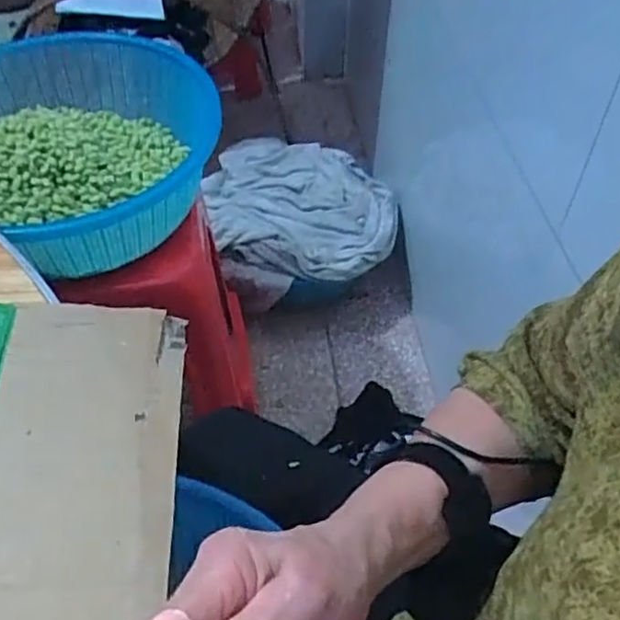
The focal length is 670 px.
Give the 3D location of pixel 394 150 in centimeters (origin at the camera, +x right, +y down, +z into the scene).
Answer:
(18.1, -34.3, 145.0)

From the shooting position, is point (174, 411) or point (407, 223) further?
point (407, 223)

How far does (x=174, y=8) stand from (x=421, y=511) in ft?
4.04

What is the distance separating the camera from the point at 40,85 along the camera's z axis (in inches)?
39.55

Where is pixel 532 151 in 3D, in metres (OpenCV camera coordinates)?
(0.460, -0.329, 1.409)

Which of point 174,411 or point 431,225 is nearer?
point 174,411

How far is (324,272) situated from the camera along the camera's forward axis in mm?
1279

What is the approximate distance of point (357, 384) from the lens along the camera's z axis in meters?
1.33

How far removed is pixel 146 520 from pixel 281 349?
1.01 metres

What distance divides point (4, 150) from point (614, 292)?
2.479 feet

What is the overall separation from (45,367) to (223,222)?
2.960 feet

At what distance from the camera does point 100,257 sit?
0.79m

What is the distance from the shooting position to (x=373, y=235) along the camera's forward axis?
1.34m

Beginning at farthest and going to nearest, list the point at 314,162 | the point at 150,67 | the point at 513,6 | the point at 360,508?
the point at 314,162
the point at 513,6
the point at 150,67
the point at 360,508

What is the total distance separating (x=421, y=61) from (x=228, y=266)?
546 mm

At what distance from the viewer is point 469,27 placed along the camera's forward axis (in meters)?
1.25

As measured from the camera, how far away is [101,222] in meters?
0.72

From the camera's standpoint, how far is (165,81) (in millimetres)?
943

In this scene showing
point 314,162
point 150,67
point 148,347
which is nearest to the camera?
point 148,347

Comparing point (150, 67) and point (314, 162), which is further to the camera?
point (314, 162)

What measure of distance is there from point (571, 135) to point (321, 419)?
2.574 ft

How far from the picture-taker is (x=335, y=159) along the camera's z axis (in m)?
1.45

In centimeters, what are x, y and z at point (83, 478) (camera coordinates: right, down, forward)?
(-12.8, 9.5, 38.0)
